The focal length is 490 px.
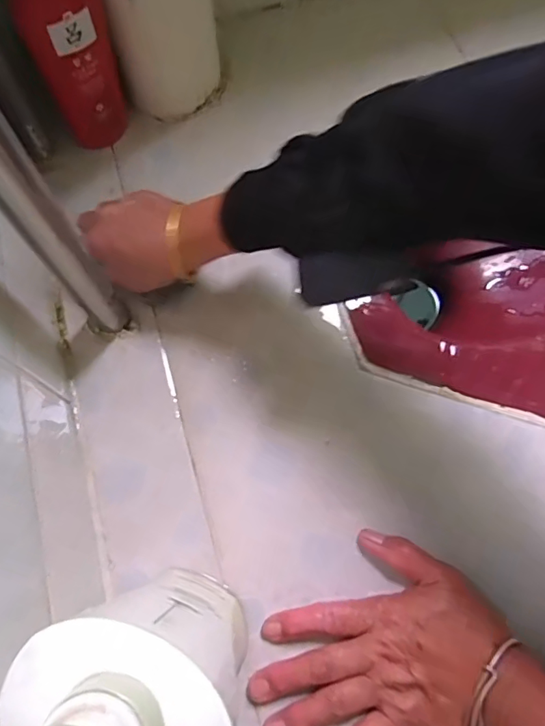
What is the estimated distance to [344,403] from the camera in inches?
16.74

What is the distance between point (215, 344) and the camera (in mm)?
436

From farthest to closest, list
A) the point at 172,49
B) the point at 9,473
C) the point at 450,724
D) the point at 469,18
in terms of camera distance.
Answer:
the point at 469,18 > the point at 172,49 > the point at 450,724 > the point at 9,473

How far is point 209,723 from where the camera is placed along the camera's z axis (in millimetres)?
167

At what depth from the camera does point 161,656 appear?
0.173m

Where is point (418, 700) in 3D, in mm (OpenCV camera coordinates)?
(91, 214, 333)

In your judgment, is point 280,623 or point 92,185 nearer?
point 280,623

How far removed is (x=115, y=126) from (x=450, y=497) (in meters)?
0.469

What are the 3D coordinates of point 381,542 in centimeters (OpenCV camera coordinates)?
(7.7, 13.0, 37.5)

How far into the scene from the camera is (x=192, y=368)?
16.76 inches

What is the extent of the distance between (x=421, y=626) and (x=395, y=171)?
0.941ft

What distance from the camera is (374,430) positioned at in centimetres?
41.9

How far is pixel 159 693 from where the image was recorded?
16.7cm

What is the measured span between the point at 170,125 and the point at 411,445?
39.9 centimetres

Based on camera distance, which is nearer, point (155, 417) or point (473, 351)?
point (155, 417)

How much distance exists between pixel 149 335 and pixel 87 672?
30.4 cm

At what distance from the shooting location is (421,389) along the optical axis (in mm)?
433

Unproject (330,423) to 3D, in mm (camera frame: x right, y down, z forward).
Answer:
(46, 50, 419)

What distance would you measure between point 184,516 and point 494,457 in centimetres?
25.0

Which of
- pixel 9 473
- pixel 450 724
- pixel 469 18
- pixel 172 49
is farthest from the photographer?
pixel 469 18

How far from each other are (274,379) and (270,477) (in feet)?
0.268

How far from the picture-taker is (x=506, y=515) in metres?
0.396

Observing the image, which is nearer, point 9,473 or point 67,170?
point 9,473
